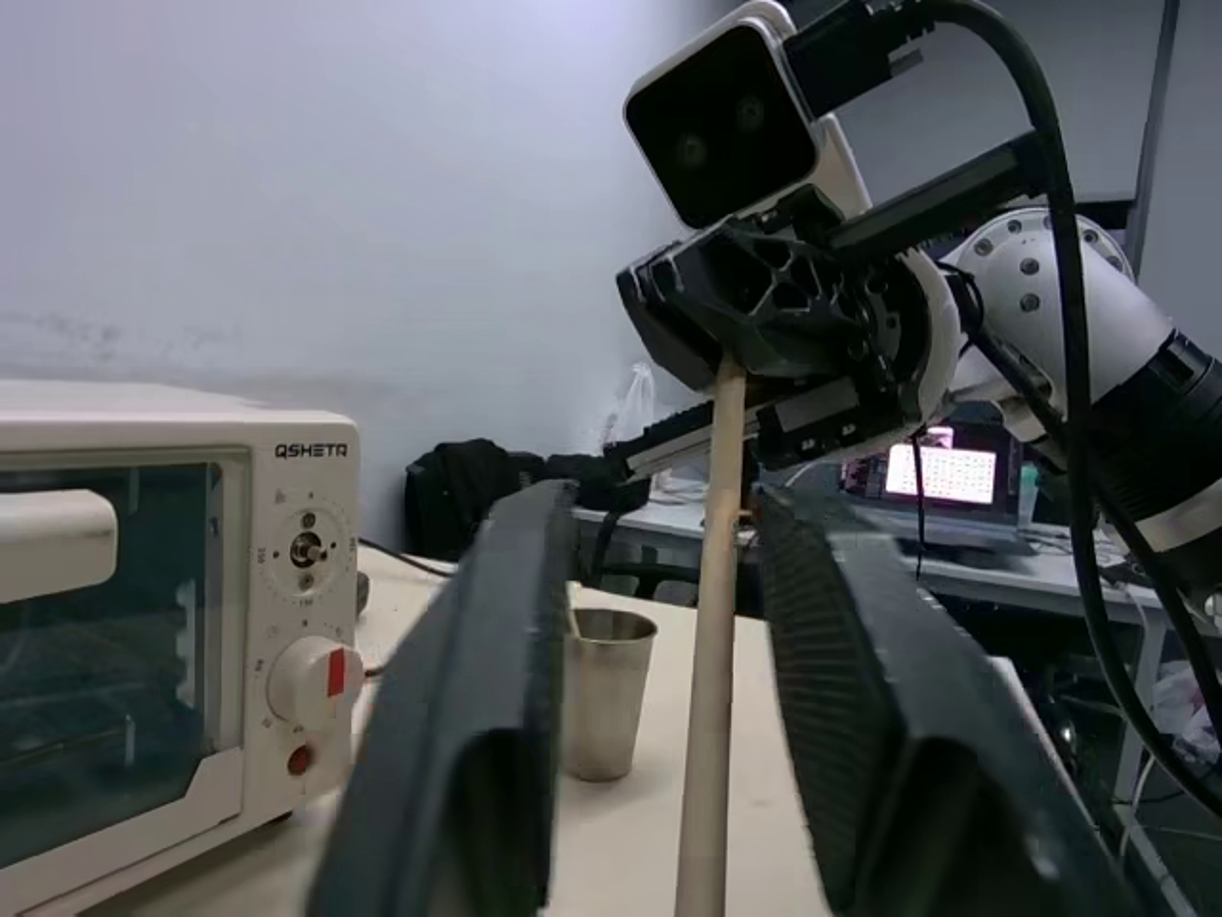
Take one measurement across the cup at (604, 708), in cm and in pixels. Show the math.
Real span: about 10.4 cm
Endpoints: (597, 782), (615, 609)
Span in pixels = sqrt((615 - 597)^2 + (782 - 609)^2) = 174 px
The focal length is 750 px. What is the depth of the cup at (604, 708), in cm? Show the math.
Distance from the camera = focal length * real span / span in pixels = 750 * 10.4 / 174 = 44.8 cm
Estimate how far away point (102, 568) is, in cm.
24.7
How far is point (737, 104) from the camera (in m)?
0.192
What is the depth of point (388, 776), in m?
0.060
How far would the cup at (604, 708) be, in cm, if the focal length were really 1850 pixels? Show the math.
Distance from the camera = focal length * real span / span in pixels = 1850 * 10.4 / 174 = 110.6 cm
